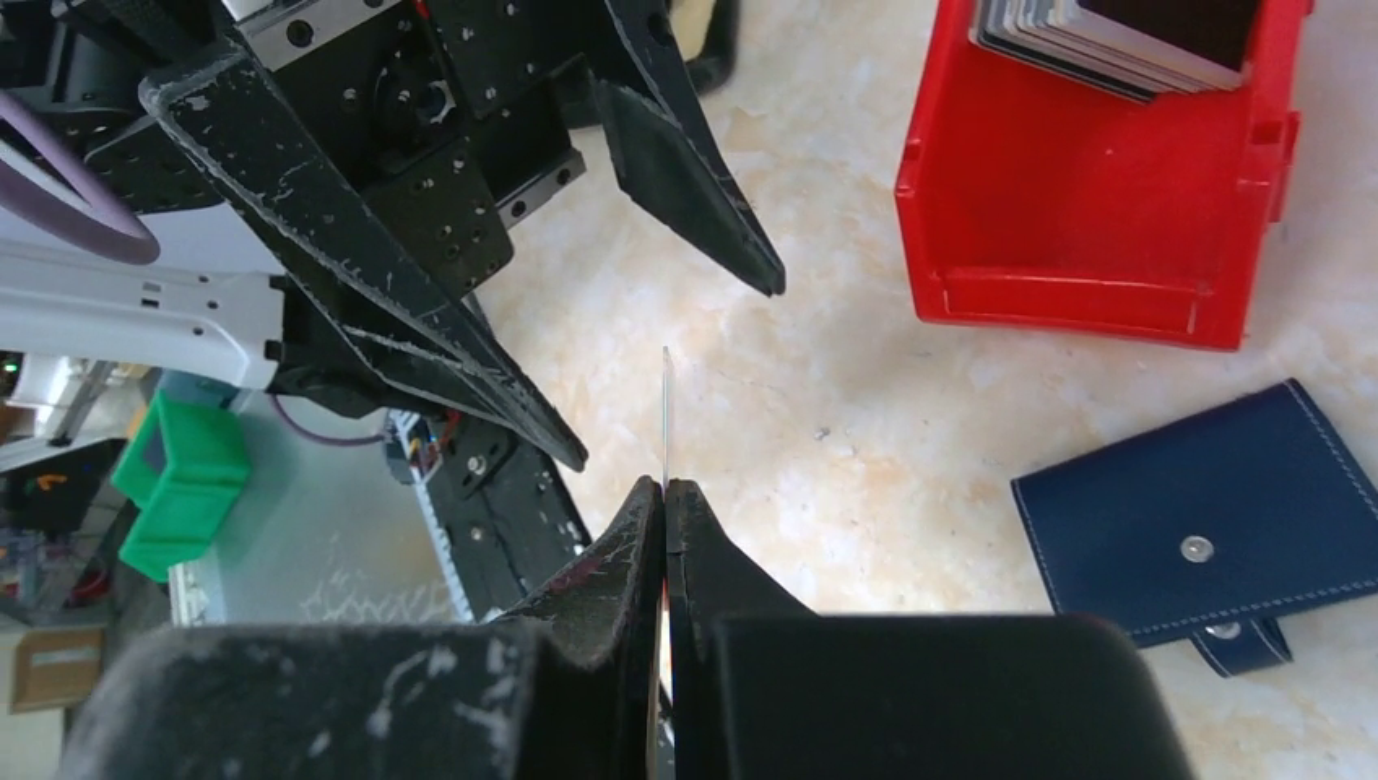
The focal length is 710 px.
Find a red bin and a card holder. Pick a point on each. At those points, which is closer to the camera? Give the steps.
Red bin: pixel (1087, 202), depth ~ 31.0 cm
Card holder: pixel (1203, 527), depth ~ 24.4 cm
Comparison: 24.4 < 31.0
Answer: card holder
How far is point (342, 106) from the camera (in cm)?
17.9
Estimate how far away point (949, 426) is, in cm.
33.1
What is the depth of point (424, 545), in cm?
55.3
